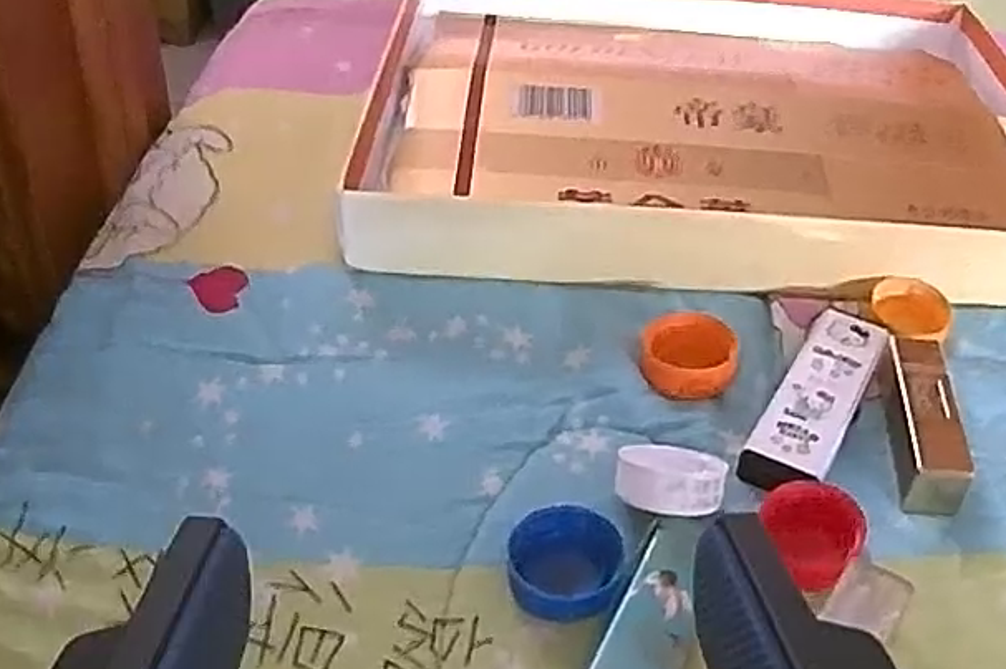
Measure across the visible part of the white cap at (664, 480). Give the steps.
True size: about 2.9 cm
Opposite edges: (616, 472), (724, 490)
Size in pixels = sqrt((724 - 616)^2 + (490 - 472)^2) = 109 px
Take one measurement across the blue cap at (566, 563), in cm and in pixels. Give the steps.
True size: about 3.3 cm
Opposite edges: (506, 563), (632, 563)
Size in pixels = 632 - 506 = 126 px
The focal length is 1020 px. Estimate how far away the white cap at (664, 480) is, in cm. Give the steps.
Distance from the camera = focal length * true size / size in pixels = 1020 * 2.9 / 109 = 27.1 cm
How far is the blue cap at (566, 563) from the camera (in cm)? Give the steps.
Distance from the camera = focal length * true size / size in pixels = 1020 * 3.3 / 126 = 26.7 cm
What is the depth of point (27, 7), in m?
0.329
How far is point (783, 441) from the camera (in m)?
0.283
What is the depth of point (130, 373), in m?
0.312
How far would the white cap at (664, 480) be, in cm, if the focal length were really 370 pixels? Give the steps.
Distance from the camera = focal length * true size / size in pixels = 370 * 2.9 / 109 = 9.8 cm
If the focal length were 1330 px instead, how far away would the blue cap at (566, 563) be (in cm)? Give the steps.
Distance from the camera = focal length * true size / size in pixels = 1330 * 3.3 / 126 = 34.8 cm
